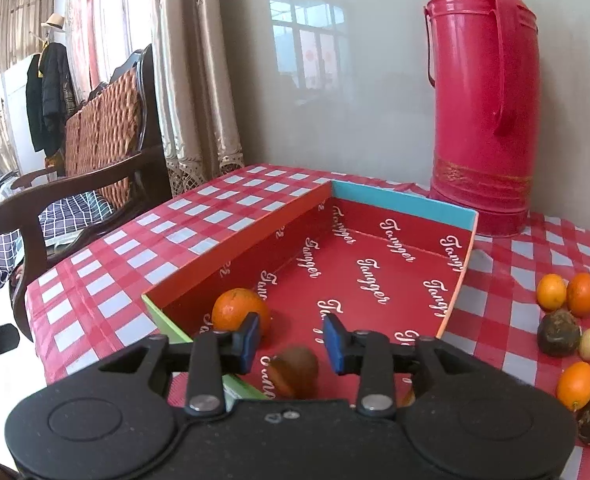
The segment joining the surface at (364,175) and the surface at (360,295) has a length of 35.6 cm.
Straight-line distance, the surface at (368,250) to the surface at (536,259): 20.1 cm.
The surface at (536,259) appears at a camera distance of 24.3 cm.
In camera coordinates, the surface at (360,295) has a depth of 23.7 cm.
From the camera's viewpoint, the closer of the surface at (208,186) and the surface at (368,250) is the surface at (368,250).
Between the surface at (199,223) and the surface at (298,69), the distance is 37.4 cm.
